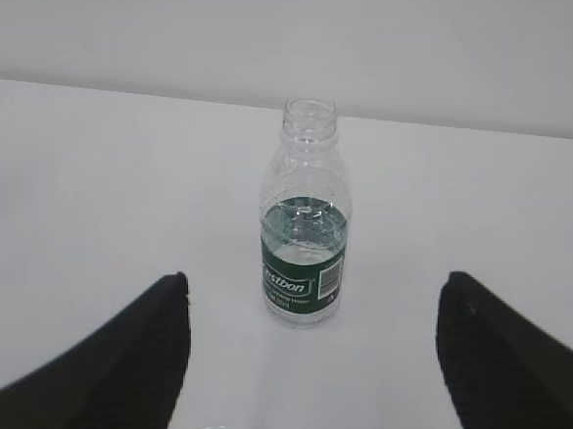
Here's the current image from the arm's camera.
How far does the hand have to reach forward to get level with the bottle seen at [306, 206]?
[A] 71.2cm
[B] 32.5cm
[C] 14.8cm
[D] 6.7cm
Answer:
[C] 14.8cm
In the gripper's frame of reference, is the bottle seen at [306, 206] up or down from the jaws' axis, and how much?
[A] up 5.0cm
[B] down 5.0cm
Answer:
[B] down 5.0cm
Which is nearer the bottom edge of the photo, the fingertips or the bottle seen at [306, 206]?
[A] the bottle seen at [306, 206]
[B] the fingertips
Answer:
[B] the fingertips
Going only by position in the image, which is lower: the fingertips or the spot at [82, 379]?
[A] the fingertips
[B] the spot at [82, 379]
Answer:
[B] the spot at [82, 379]
